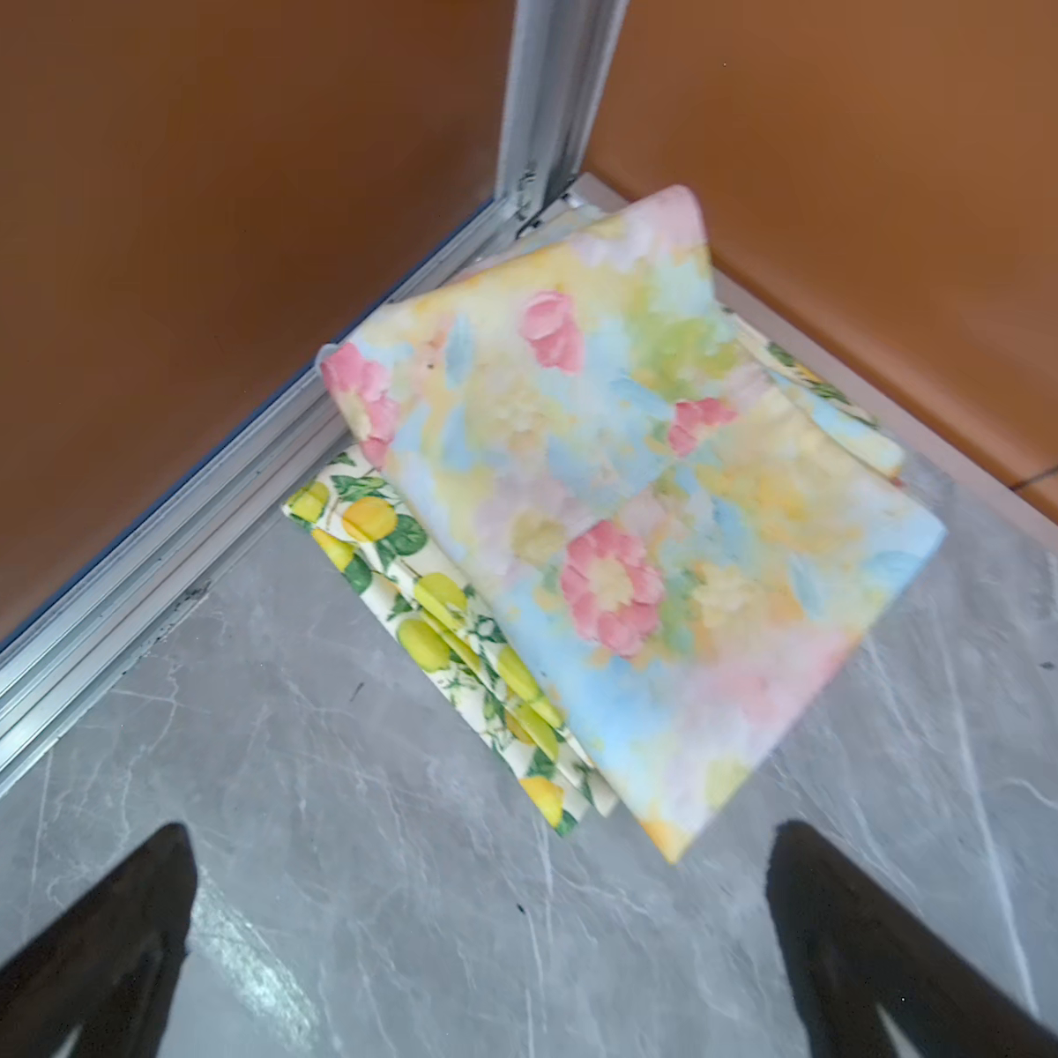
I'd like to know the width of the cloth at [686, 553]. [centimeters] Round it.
20 cm or so.
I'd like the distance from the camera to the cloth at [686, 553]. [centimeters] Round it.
I'd estimate 24 cm.
